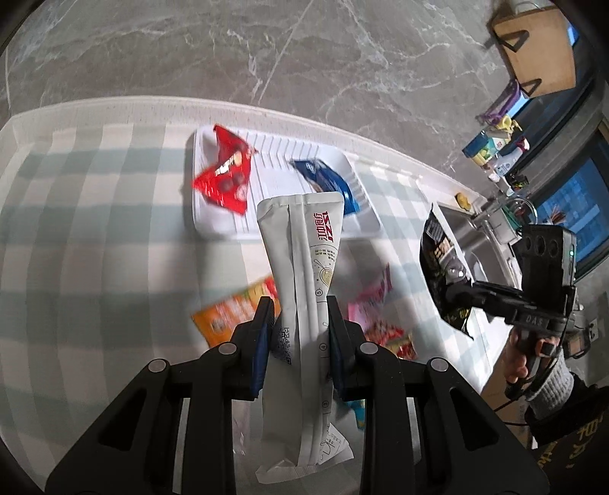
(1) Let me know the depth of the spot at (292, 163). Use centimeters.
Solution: 38.5
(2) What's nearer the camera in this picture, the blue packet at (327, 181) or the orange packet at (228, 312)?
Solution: orange packet
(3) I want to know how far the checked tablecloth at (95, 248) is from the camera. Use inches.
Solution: 7.1
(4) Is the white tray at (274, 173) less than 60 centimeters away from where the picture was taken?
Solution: Yes
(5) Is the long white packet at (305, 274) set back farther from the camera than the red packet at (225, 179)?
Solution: No
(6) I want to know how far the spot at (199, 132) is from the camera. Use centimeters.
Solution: 29.2
